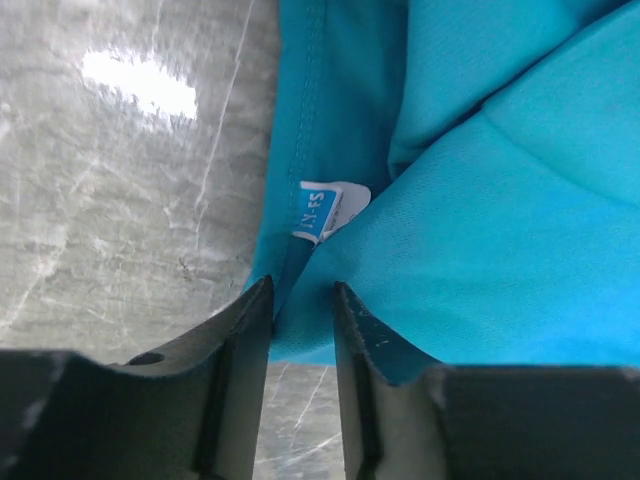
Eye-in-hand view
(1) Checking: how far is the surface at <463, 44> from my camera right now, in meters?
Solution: 0.095 meters
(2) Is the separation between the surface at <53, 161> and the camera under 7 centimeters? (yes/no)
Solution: no
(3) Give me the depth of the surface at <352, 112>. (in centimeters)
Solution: 12.7 centimeters
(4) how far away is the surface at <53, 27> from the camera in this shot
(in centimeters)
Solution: 10.4 centimeters
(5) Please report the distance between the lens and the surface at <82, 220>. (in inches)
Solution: 5.5 inches
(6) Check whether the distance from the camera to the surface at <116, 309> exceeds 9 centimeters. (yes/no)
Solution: yes
